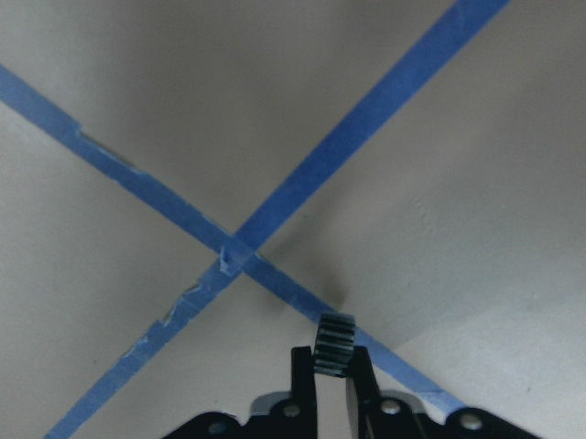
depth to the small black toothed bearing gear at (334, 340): 153 mm
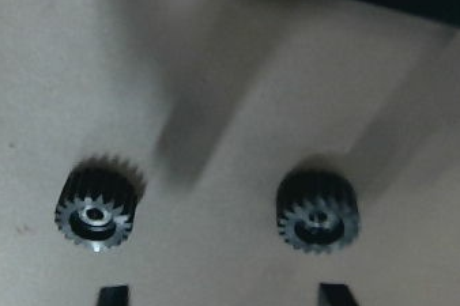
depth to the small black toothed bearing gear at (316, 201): 163 mm
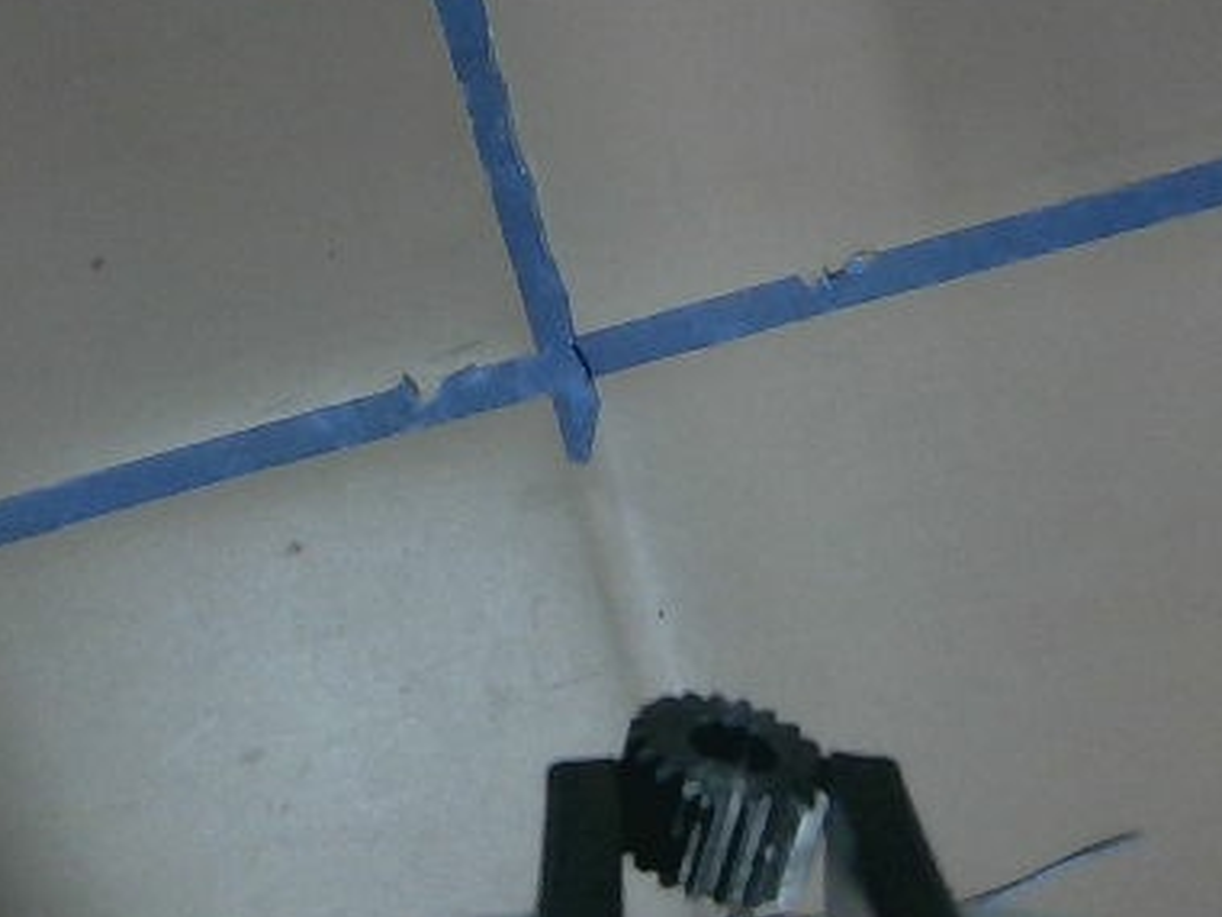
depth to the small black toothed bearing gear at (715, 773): 150 mm
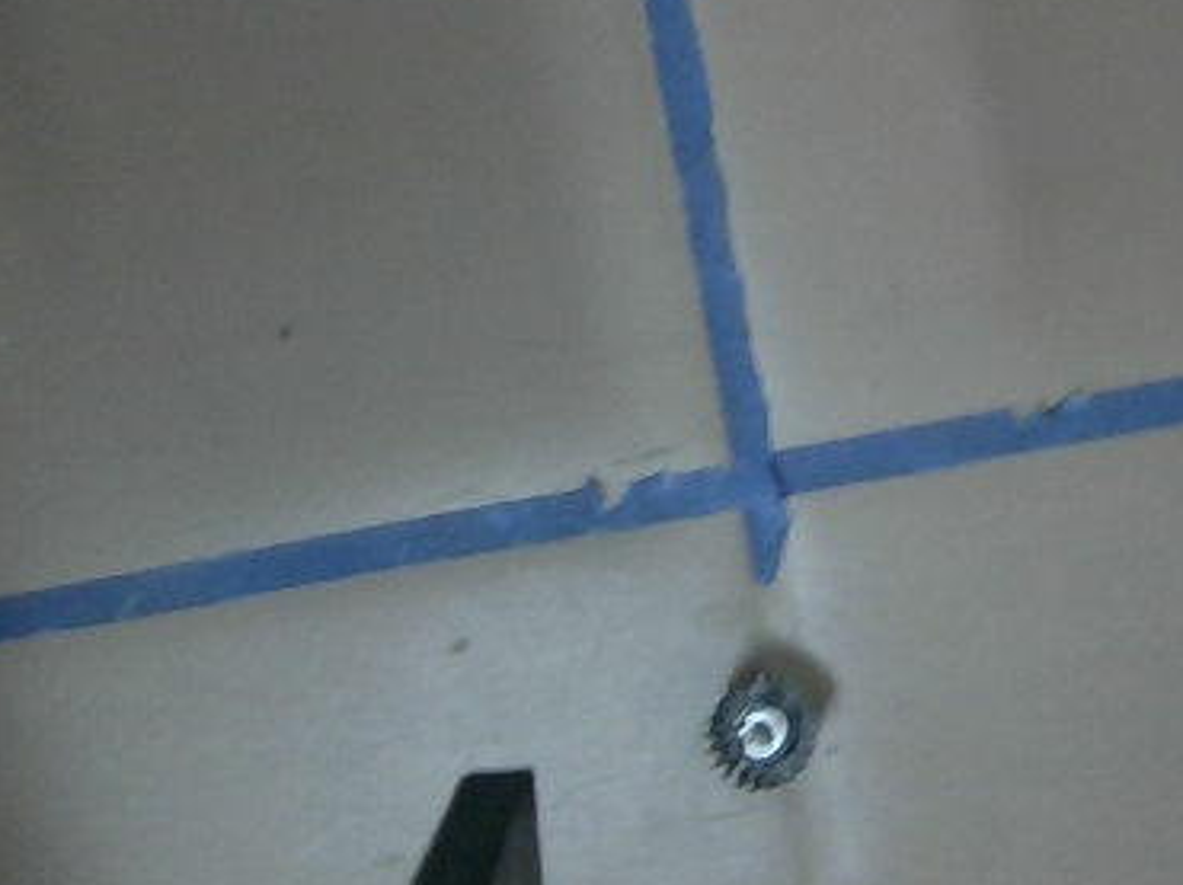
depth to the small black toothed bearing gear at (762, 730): 319 mm
